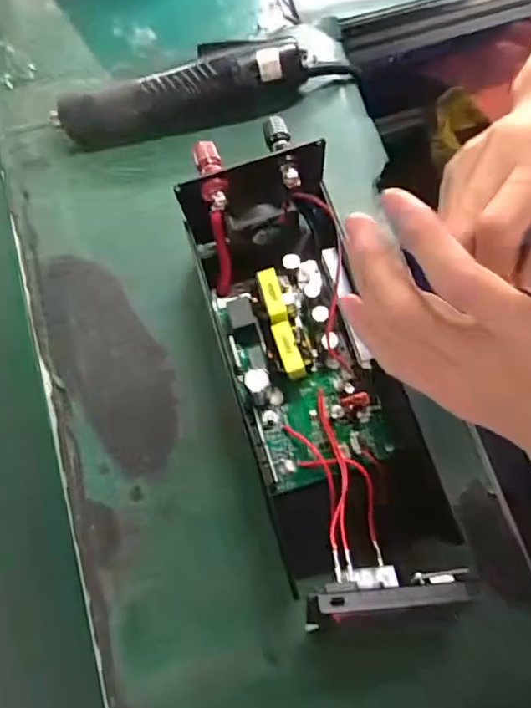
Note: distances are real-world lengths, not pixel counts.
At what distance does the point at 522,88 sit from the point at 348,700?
37.4cm

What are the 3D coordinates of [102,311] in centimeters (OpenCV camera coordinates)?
(-12.1, -3.2, 38.7)

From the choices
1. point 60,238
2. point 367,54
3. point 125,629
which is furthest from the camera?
point 367,54

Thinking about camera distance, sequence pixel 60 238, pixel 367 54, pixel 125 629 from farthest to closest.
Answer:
1. pixel 367 54
2. pixel 60 238
3. pixel 125 629

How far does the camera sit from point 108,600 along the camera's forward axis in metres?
0.337

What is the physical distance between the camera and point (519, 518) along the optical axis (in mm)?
357

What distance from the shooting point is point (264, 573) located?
1.142 feet

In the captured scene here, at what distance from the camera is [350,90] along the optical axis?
17.02 inches

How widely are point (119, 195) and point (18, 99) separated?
0.463 feet

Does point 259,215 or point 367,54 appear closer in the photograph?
point 259,215

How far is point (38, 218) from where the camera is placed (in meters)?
0.413

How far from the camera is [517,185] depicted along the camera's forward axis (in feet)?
0.687

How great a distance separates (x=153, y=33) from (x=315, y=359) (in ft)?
1.095

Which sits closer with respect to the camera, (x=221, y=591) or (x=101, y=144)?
(x=221, y=591)

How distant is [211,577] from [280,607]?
49 millimetres

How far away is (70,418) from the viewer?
0.372 meters

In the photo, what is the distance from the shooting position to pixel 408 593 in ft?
0.828

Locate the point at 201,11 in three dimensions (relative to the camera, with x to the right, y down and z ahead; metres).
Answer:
(-0.057, -0.310, 0.463)

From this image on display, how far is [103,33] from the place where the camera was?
1.510 ft

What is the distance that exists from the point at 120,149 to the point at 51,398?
0.210 metres

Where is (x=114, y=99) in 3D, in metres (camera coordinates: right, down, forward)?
(-0.119, -0.201, 0.406)

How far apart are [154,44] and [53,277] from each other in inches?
9.12
